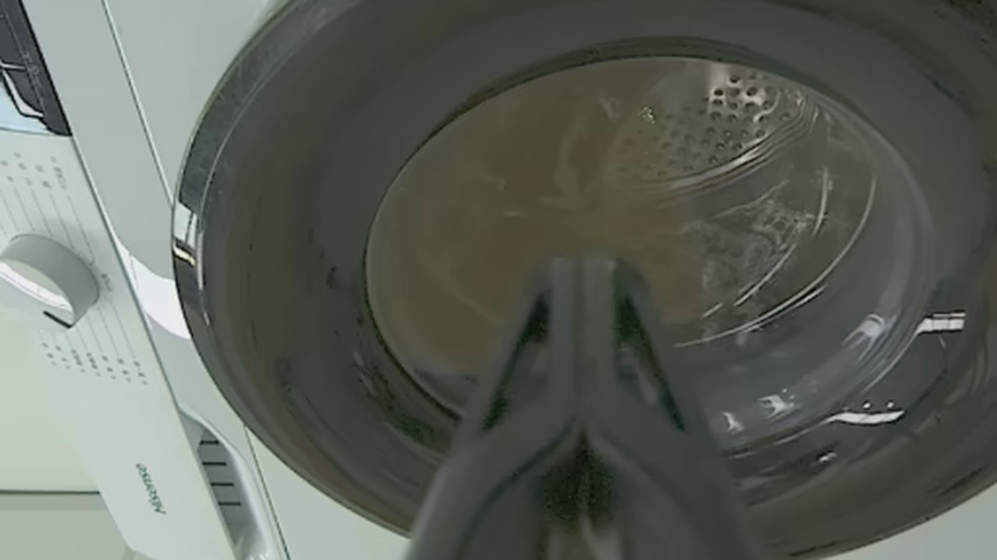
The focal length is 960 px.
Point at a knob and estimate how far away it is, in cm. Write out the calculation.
Pixel: (51, 283)
Endpoints: (6, 247), (86, 311)
Size in pixels = sqrt((86 - 6)**2 + (311 - 247)**2) = 102 px
Physical size ~ 5.3 cm
Distance from the camera = focal length * physical size / size in pixels = 960 * 5.3 / 102 = 49.9 cm
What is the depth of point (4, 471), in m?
1.488
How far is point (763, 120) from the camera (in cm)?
51.0
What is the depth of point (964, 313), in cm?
51.6
